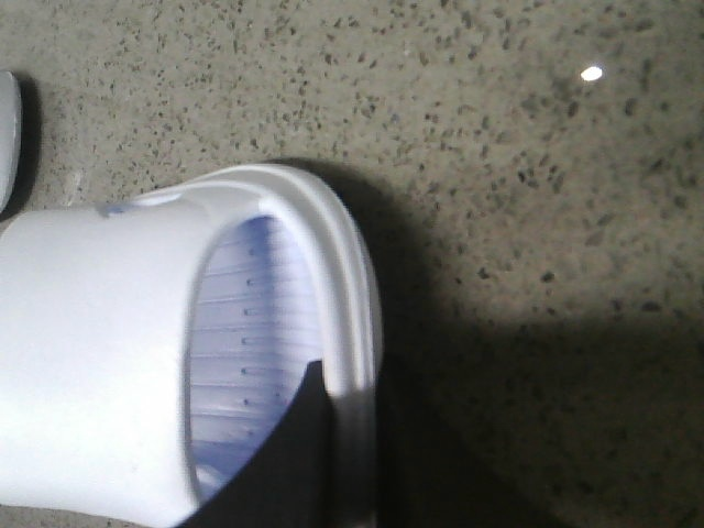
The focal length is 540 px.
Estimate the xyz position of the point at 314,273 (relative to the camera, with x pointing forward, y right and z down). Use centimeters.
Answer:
(10.8, -0.8, 0.4)

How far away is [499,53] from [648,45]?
3.0 centimetres

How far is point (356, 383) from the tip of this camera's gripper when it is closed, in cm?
2.1

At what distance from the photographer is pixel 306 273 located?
13.9 centimetres

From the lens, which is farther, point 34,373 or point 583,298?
point 34,373

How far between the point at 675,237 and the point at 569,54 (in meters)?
0.042

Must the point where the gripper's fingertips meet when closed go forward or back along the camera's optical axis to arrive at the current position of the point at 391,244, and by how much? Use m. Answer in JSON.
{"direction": "forward", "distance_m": 0.019}

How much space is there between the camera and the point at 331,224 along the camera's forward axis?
0.384ft

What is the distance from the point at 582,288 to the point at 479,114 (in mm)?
44

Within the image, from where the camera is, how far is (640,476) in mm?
98

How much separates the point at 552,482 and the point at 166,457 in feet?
0.267

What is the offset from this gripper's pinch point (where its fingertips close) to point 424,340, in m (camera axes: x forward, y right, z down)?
(0.011, 0.016, -0.011)

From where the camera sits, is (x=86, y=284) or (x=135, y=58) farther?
(x=135, y=58)

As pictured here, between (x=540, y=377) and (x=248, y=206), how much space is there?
7.6 centimetres

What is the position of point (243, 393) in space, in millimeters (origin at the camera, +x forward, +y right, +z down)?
(151, -31, 39)

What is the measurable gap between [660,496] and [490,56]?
93mm

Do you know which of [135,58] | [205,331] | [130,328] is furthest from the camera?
[135,58]

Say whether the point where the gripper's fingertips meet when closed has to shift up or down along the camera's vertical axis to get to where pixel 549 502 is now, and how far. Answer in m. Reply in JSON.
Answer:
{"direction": "down", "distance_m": 0.018}

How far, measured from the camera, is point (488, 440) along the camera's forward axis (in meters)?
0.117

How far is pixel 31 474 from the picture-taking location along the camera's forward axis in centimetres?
13.3

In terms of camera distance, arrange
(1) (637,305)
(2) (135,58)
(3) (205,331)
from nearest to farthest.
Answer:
1. (1) (637,305)
2. (3) (205,331)
3. (2) (135,58)

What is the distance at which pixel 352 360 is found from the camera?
100mm

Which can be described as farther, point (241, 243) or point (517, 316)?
point (241, 243)

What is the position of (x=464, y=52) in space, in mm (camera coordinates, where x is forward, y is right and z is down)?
(125, 25, -46)

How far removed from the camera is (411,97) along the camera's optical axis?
133 mm

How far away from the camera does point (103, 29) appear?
24.0 centimetres

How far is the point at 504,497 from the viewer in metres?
0.066
